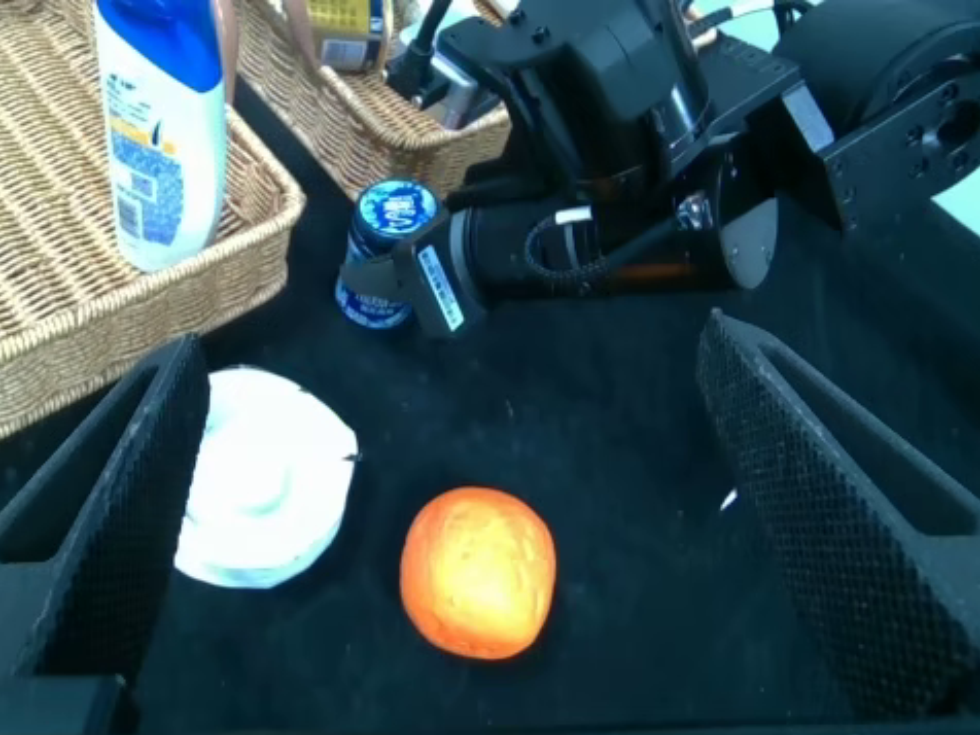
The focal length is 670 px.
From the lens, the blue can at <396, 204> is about 35.8 cm away.
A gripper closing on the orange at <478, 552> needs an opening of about 6.7 cm.
